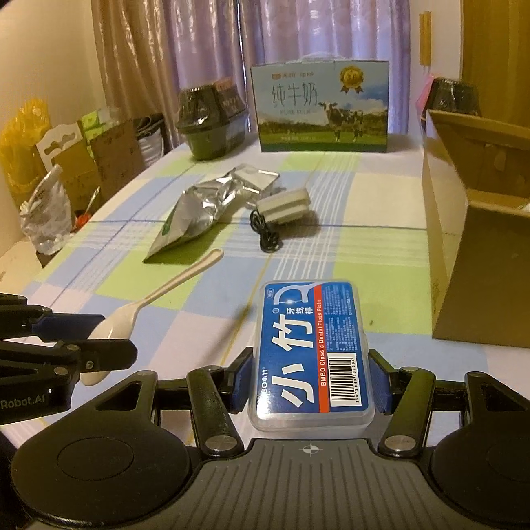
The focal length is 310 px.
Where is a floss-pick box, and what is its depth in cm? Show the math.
Location: (311, 350)
Edges: (255, 355), (368, 359)
Size in the image = √((368 − 255)² + (359 − 355)²) = 113 px
Physical size ≈ 4.7 cm
Depth = focal length × physical size / size in the image = 310 × 4.7 / 113 = 12.9 cm
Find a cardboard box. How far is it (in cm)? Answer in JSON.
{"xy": [515, 261], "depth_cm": 17.3}
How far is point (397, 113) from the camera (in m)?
1.29
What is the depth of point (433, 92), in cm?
45.8
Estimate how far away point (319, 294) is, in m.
0.15
